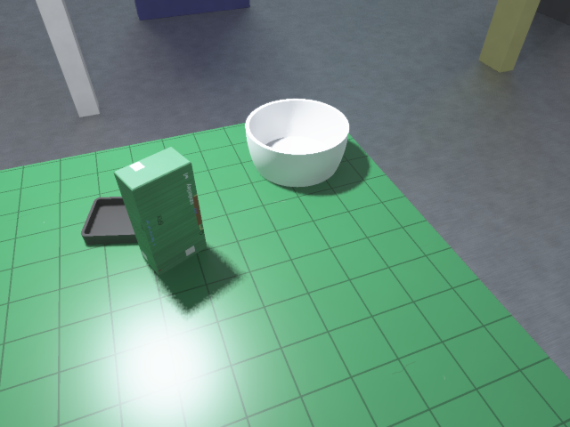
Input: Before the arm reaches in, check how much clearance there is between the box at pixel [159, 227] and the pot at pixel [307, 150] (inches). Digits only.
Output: 3.9
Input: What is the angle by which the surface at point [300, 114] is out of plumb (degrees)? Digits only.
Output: 6
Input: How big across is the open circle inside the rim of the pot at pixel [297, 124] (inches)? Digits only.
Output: 4.0
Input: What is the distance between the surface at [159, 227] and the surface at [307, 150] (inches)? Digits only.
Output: 8.6
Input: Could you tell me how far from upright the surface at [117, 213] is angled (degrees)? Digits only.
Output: 90
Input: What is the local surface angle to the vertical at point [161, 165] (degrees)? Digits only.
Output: 90
